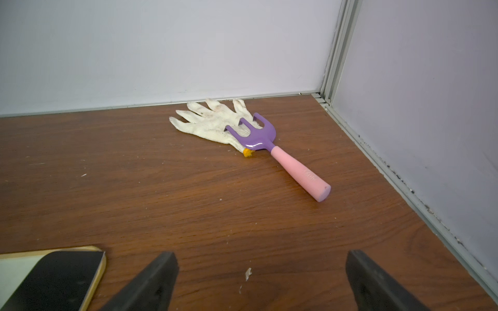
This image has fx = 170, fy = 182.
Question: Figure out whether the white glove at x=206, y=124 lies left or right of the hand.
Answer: Going by the photo, left.

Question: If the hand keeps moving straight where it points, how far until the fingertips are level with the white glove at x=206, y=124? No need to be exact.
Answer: It's 29 centimeters.

